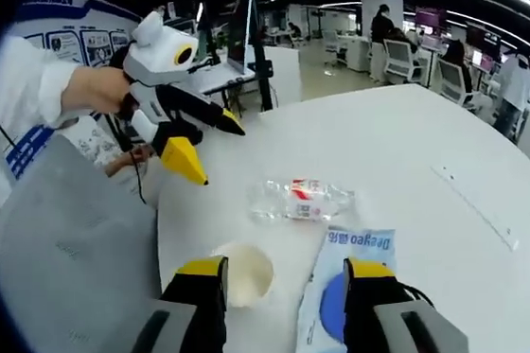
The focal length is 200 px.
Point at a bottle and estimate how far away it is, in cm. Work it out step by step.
Location: (294, 199)
Opposite edges: (302, 179), (302, 219)
Apparent size = 219 - 179 = 40 px
Real size ≈ 6.0 cm
Depth = focal length * real size / apparent size = 200 * 6.0 / 40 = 30.0 cm
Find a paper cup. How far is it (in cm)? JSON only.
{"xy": [250, 265], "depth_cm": 19.3}
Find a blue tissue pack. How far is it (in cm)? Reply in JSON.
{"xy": [315, 319], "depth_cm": 18.6}
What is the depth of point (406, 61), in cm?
205.4
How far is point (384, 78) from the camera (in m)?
2.85
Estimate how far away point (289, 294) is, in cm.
22.2
